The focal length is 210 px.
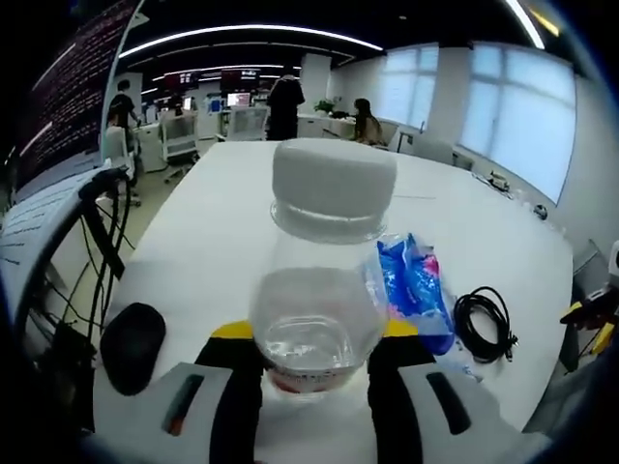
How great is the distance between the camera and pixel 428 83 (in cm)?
240.4

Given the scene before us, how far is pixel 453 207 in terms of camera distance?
0.512 m

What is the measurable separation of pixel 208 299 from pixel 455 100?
3.497 metres

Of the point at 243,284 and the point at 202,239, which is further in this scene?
the point at 202,239

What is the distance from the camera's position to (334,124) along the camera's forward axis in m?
2.864

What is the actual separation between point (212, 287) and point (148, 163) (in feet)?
10.951

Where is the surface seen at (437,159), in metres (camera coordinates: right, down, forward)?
(1.015, -0.589, 1.412)

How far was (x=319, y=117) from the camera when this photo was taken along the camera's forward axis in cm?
277.8

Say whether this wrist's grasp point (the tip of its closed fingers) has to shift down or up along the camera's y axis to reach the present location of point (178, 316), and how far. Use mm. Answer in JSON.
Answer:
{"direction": "down", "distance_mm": 38}

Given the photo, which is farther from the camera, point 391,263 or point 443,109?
point 443,109

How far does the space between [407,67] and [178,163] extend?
4365mm

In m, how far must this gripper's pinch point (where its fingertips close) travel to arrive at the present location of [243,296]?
0.111

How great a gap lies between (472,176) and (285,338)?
1.686 meters

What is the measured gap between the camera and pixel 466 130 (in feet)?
6.591

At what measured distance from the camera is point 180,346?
137 mm

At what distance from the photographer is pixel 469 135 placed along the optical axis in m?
1.987

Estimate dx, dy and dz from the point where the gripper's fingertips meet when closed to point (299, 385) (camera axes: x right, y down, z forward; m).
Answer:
(-0.005, 0.021, -0.050)

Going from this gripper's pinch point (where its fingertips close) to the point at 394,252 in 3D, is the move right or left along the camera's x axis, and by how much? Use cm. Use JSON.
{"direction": "right", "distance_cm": 9.9}

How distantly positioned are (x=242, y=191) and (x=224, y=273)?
0.760ft

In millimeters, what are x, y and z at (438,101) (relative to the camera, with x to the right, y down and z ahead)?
(1962, -2055, 2342)

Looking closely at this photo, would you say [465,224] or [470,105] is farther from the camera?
[470,105]

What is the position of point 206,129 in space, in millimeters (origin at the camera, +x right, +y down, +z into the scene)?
(-2403, -2236, 3631)

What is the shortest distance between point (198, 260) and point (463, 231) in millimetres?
529

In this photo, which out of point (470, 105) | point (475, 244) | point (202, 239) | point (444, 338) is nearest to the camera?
point (444, 338)

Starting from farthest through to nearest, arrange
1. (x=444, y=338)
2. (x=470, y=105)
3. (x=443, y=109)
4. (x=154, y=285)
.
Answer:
(x=443, y=109) > (x=470, y=105) > (x=154, y=285) > (x=444, y=338)

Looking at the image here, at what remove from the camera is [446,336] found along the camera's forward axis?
6.35 inches

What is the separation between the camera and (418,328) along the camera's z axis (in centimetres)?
15.6
